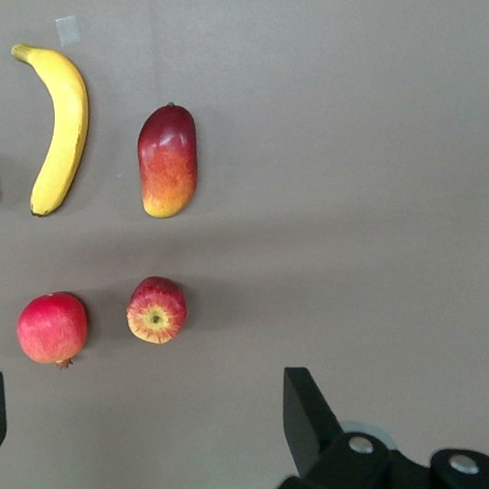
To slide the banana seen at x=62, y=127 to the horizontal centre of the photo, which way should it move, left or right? right
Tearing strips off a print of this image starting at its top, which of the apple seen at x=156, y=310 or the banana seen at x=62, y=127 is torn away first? the banana
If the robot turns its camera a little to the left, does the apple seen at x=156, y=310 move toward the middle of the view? yes
